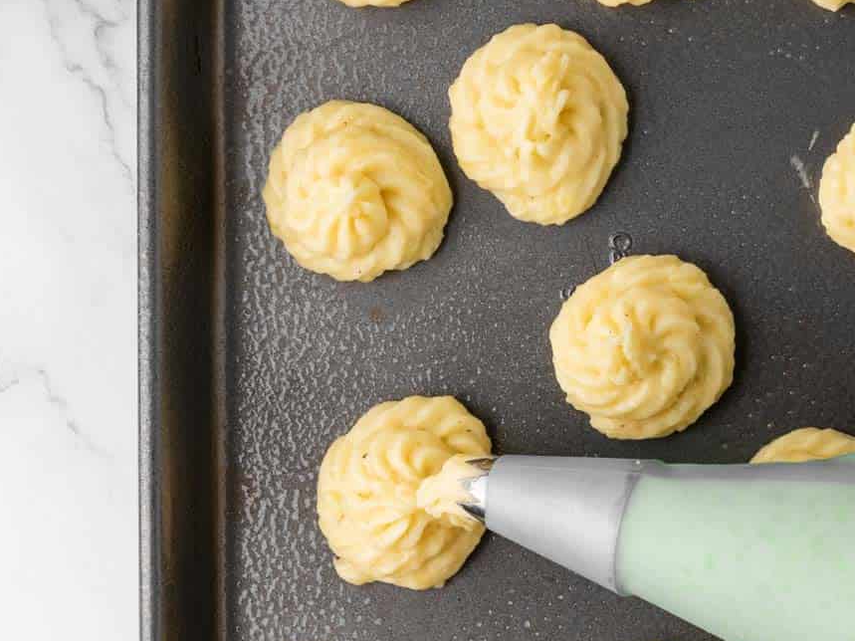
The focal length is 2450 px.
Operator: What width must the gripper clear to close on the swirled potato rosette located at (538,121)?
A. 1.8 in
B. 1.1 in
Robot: A
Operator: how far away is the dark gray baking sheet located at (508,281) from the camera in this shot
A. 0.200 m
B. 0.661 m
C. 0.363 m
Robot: B
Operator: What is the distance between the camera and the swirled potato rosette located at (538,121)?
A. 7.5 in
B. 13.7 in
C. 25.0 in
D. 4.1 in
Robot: C
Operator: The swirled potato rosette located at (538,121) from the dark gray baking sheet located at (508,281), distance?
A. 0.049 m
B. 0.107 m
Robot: A
